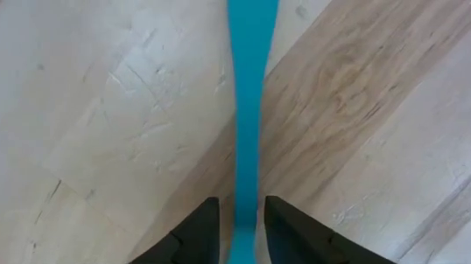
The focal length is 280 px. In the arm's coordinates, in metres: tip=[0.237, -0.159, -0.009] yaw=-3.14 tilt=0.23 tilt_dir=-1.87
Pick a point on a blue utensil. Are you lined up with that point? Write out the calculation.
Blue utensil: at (246, 104)
Where the gripper would land: (243, 205)
Gap right in the picture ~ 0.001 m
Gap up in the picture ~ 0.040 m
Picture right, in the arm's axes = (cos(yaw), sin(yaw)) = (cos(-3.14), sin(-3.14)) = (-1.000, -0.002)
Picture up, in the arm's axes = (-sin(yaw), cos(yaw)) = (0.002, -1.000)
Move = gap right * picture right + gap up * picture up = 0.001 * (-1.000, -0.002) + 0.040 * (0.002, -1.000) = (-0.001, -0.040) m
New position = tip + move = (0.237, -0.159) + (-0.001, -0.040) = (0.236, -0.199) m
Length of the move = sqrt((-0.001)**2 + (-0.040)**2) = 0.040 m
Lined up (within 0.02 m)? 0.040 >= 0.02, so no
